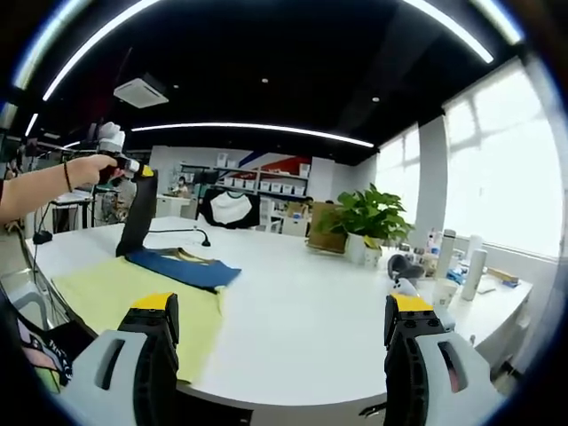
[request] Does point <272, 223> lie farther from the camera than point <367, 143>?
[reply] no
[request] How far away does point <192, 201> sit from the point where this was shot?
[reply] about 4.02 m
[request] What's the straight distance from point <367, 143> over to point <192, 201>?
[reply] about 4.24 m
